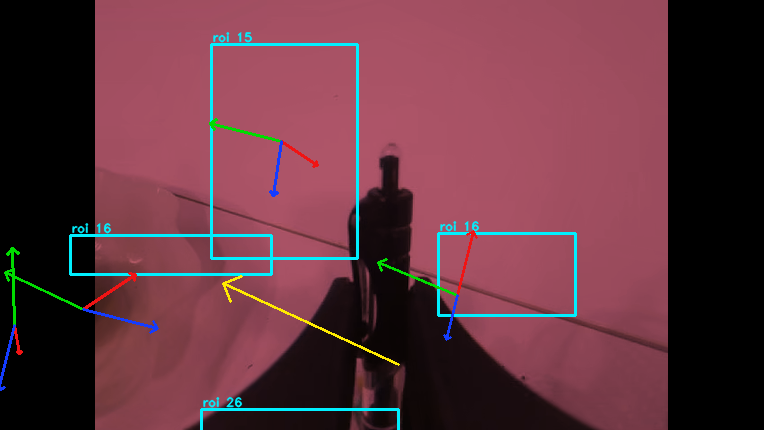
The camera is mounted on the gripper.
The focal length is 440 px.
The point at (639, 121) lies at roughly 443 millimeters from the camera.
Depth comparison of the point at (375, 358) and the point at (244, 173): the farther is the point at (244, 173).
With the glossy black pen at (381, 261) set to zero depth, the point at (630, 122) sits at 339 millimeters.
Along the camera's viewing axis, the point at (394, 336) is 110 millimeters out.
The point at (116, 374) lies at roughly 302 millimeters from the camera.
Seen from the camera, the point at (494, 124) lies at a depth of 448 millimeters.
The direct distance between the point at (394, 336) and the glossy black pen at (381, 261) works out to 21 millimeters.
